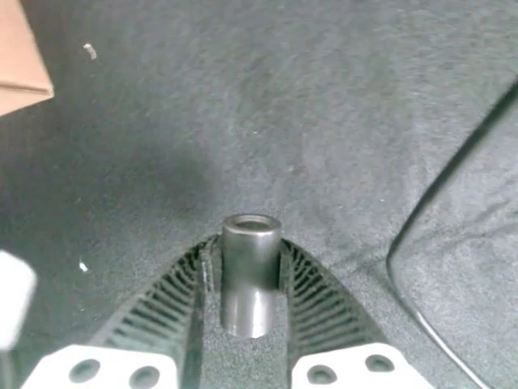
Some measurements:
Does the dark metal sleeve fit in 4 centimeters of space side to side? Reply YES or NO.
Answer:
YES.
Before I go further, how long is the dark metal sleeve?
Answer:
4.1 centimeters.
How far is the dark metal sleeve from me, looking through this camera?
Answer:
11.5 centimeters.
